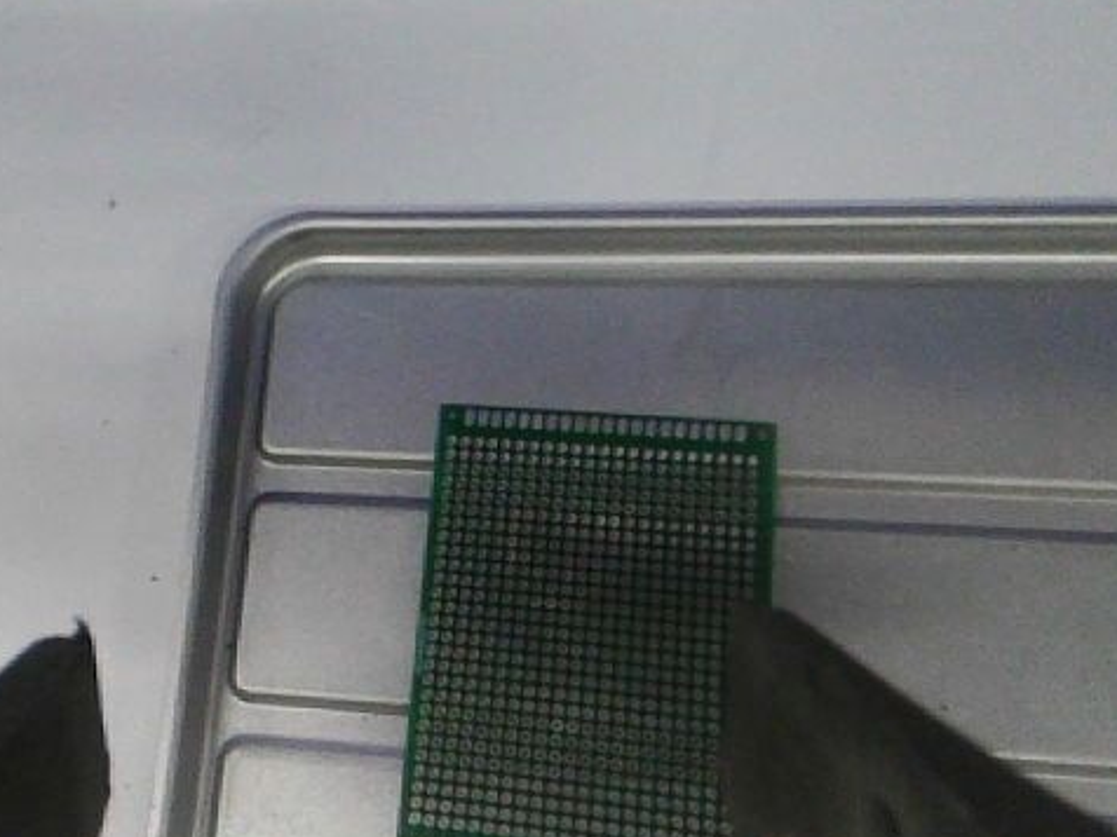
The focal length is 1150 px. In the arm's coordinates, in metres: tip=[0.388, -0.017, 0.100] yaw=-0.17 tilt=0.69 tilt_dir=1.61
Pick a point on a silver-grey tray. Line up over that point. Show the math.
Silver-grey tray: pixel (946, 362)
Where the gripper would land: (510, 733)
Error right in the image ≈ 0.081 m
Error up in the image ≈ 0.062 m
Image right, in the arm's axes = (cos(yaw), sin(yaw)) = (cos(-0.17), sin(-0.17)) = (0.986, -0.169)
Image up, in the arm's axes = (-sin(yaw), cos(yaw)) = (0.169, 0.986)
Move = error right × image right + error up × image up = 0.081 × (0.986, -0.169) + 0.062 × (0.169, 0.986) = (0.090, 0.047) m
New position = tip + move = (0.388, -0.017) + (0.090, 0.047) = (0.478, 0.030) m
Distance to move = √(0.090² + 0.047²) = 0.102 m
Lined up to begin with (within 0.02 m)? 0.102 ≥ 0.02, so no
